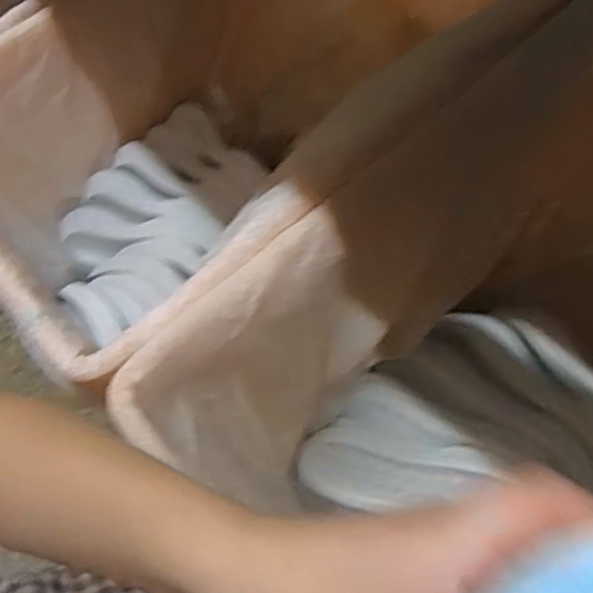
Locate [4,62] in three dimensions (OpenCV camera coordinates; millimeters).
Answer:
(-357, -289, 645)

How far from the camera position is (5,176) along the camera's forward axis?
0.731 m

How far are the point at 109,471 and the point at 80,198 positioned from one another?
642 mm

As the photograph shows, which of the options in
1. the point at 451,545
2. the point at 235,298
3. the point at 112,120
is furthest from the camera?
the point at 112,120

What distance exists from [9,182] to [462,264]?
22.24 inches

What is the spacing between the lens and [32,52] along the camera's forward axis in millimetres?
668

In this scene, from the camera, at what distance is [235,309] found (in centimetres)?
45.5

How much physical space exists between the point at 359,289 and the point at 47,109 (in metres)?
0.489

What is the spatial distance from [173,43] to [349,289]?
19.41 inches

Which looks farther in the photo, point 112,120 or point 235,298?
point 112,120

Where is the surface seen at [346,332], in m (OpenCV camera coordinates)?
(0.037, 0.027, 0.581)

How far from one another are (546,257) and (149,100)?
0.566 metres

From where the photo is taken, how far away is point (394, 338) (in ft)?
2.205

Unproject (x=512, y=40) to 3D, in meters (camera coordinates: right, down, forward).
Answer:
(0.187, -0.238, 0.576)

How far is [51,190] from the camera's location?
2.637 feet

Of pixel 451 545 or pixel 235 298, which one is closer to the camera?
pixel 451 545

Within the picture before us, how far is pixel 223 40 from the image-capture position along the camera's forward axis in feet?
2.724

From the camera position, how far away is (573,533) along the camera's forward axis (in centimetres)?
21.1

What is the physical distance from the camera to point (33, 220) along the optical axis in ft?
2.613

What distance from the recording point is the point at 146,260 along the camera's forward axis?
0.826 metres

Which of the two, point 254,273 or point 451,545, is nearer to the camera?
point 451,545

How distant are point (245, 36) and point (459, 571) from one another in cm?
77.3

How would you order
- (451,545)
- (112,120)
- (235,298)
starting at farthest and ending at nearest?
(112,120)
(235,298)
(451,545)
